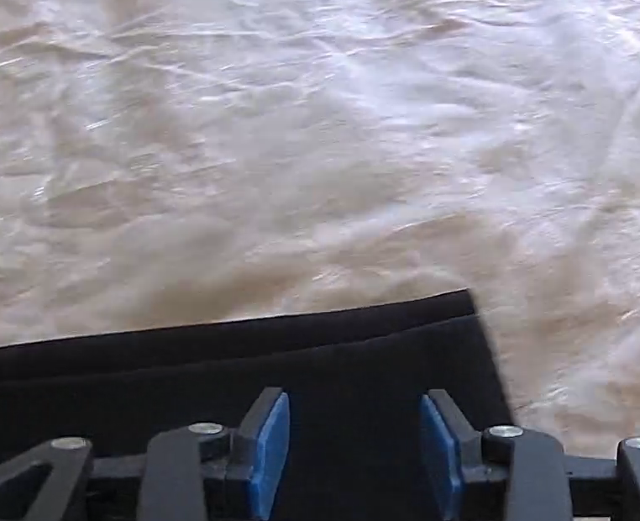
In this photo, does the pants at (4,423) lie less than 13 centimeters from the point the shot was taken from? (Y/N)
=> N
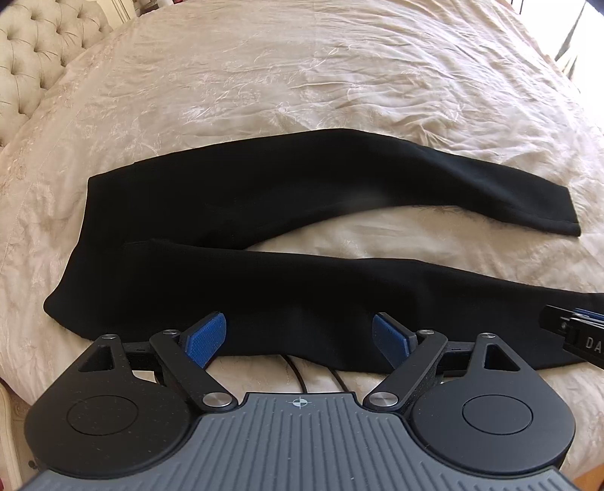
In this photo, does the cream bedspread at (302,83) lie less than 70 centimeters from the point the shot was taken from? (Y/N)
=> Y
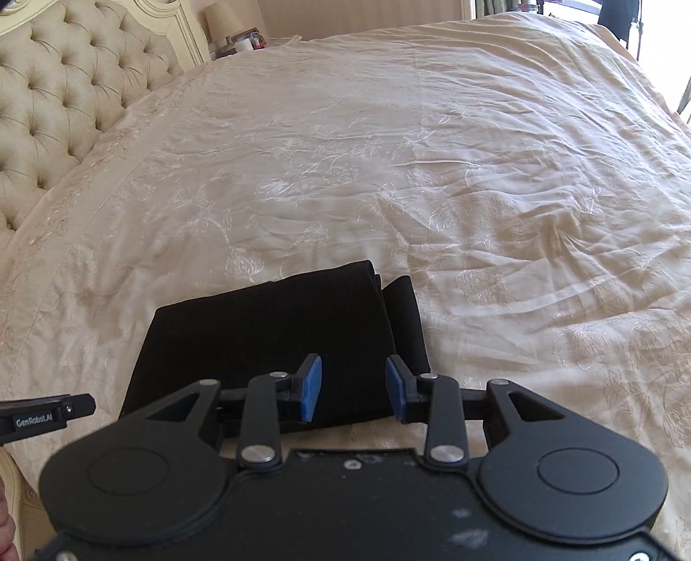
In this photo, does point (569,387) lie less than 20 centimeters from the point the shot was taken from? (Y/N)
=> N
